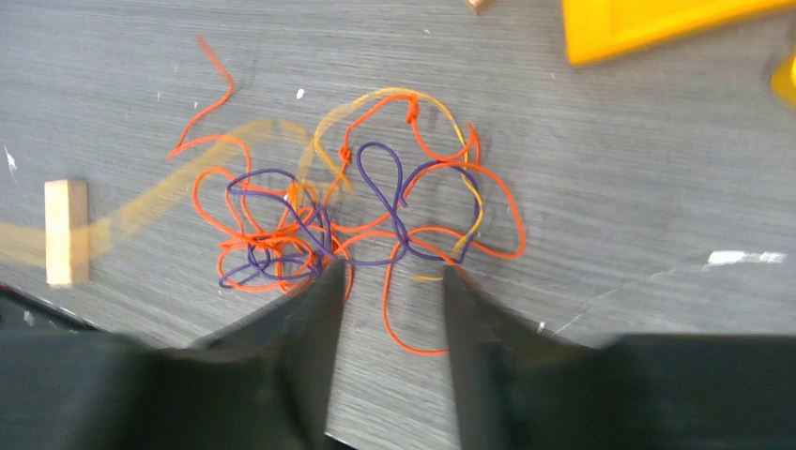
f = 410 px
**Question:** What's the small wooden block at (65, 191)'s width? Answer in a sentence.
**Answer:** The estimated width of the small wooden block at (65, 191) is 28 mm.

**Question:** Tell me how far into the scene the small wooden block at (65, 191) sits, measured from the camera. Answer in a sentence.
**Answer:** Along the camera's viewing axis, the small wooden block at (65, 191) is 290 mm out.

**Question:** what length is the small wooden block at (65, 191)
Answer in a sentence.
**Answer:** At its longest, the small wooden block at (65, 191) measures roughly 76 mm.

